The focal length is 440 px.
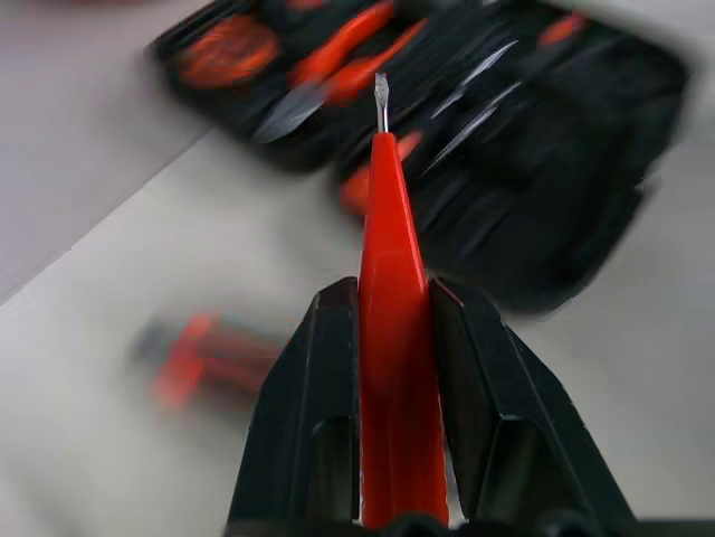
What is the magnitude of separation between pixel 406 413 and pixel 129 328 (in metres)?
0.152

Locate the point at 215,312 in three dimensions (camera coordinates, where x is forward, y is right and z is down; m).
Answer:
(0.193, -0.062, 0.018)

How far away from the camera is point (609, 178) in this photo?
22.7 cm

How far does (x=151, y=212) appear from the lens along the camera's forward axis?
22.2 cm

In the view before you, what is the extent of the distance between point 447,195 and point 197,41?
0.171m

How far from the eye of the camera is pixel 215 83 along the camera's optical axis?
23.8cm

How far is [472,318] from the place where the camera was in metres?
0.073

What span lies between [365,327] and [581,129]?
0.727 ft

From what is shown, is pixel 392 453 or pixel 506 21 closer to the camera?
pixel 392 453

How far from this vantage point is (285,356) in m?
0.069

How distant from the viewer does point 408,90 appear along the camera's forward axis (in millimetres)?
242

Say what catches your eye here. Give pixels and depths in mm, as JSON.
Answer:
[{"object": "orange screwdriver", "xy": [391, 337], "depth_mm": 85}]

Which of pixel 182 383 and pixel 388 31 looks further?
pixel 388 31

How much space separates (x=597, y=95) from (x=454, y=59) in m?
0.088

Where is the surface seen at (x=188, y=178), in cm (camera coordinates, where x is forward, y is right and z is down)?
(23.4, -9.0, -5.0)

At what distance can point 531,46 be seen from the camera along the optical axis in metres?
0.274

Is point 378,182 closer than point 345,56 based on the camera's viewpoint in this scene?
Yes

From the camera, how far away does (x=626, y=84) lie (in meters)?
0.266
